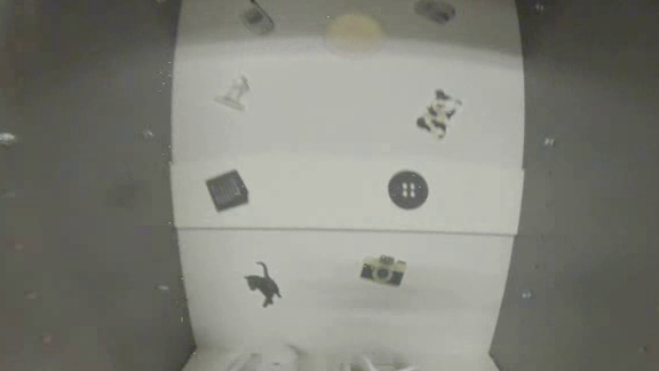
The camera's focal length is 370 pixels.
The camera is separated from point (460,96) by 34.9 centimetres.
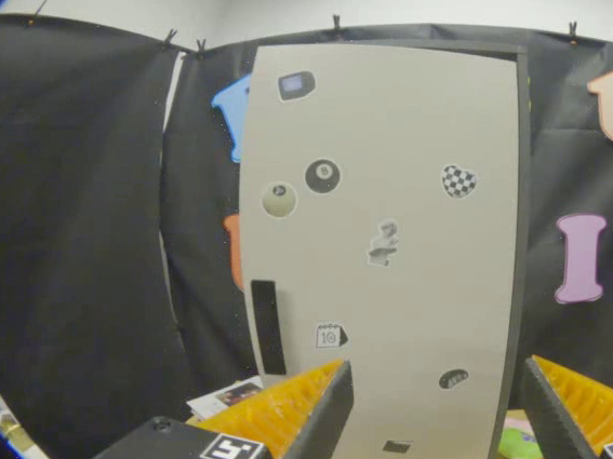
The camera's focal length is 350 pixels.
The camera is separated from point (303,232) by 39.5 centimetres.
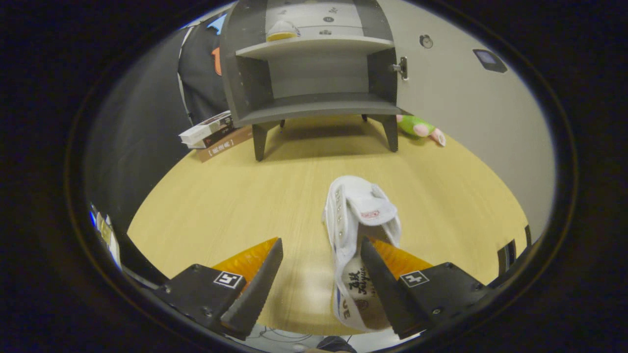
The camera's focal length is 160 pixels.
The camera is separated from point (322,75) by 38.8 centimetres.
